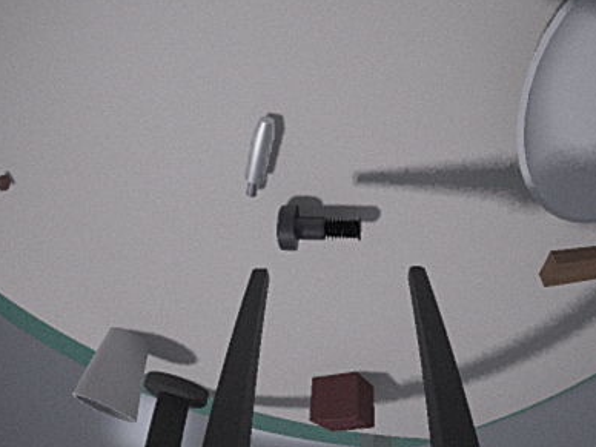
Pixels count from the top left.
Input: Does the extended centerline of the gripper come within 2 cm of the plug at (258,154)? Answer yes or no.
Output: No
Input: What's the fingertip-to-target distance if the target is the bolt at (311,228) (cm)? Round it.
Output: 5 cm
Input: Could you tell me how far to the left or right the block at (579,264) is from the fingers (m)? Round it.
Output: Right by 0.16 m
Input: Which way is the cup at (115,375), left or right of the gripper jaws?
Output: Left
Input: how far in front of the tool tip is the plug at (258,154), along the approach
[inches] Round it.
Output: 2 in
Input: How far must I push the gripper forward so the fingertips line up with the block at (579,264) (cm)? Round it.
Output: 4 cm
